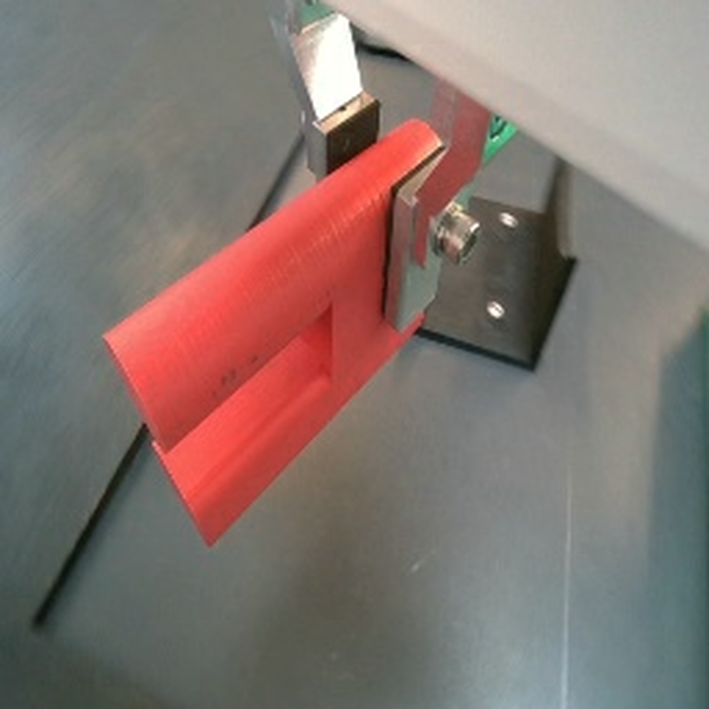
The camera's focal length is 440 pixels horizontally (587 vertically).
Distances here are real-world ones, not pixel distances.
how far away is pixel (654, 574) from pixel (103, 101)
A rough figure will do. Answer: about 15 inches
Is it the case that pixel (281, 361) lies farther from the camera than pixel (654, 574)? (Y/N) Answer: N
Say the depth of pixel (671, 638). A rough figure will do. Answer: about 8 inches
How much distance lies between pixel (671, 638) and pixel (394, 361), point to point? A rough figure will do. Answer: about 7 inches
